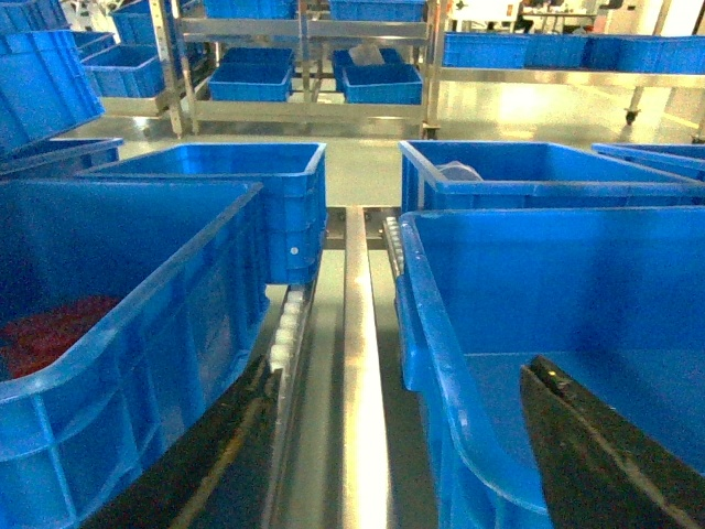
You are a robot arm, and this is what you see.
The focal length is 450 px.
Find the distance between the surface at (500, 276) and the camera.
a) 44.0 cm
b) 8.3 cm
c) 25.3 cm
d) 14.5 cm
a
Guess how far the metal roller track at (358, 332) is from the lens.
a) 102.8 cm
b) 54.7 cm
b
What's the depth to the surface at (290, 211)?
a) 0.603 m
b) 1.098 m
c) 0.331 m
a
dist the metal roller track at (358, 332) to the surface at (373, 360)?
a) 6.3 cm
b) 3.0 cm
a
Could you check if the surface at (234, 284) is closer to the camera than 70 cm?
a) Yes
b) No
a
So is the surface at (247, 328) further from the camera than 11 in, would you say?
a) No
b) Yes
b
